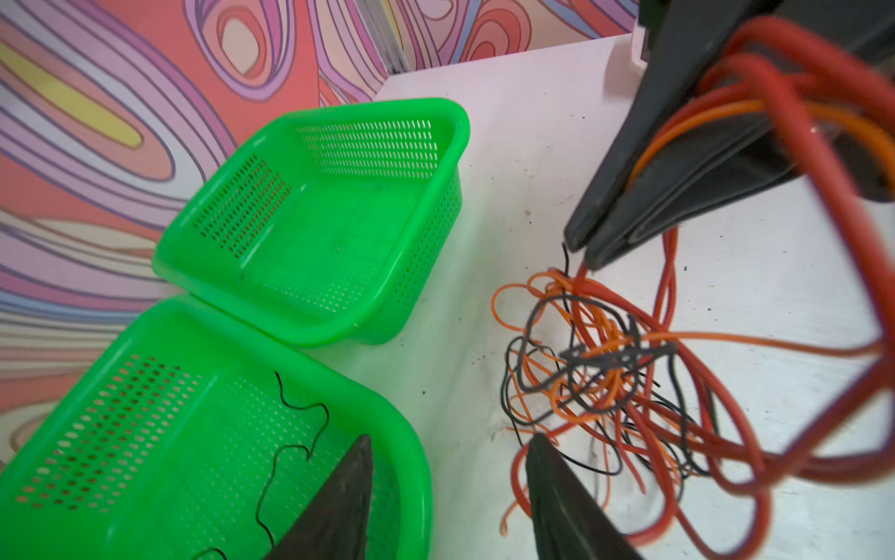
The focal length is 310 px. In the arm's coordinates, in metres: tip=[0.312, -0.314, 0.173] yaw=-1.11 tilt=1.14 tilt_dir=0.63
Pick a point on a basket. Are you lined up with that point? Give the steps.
Basket: pixel (306, 241)
Spot straight below the gripper: (528, 496)
Offset right in the image ~ -0.264 m
Offset up in the image ~ 0.291 m
Image right, in the arm's axes = (cos(yaw), sin(yaw)) = (cos(-1.11), sin(-1.11)) = (0.445, -0.896)
Image up, in the arm's axes = (-sin(yaw), cos(yaw)) = (0.896, 0.445)
Move = offset right * image right + offset up * image up = -0.264 * (0.445, -0.896) + 0.291 * (0.896, 0.445) = (0.143, 0.366) m
New position = tip + move = (0.312, -0.314) + (0.143, 0.366) = (0.455, 0.052) m
Distance to move = sqrt(0.143**2 + 0.366**2) = 0.393 m
Lined up (within 0.02 m)? 0.393 >= 0.02, so no
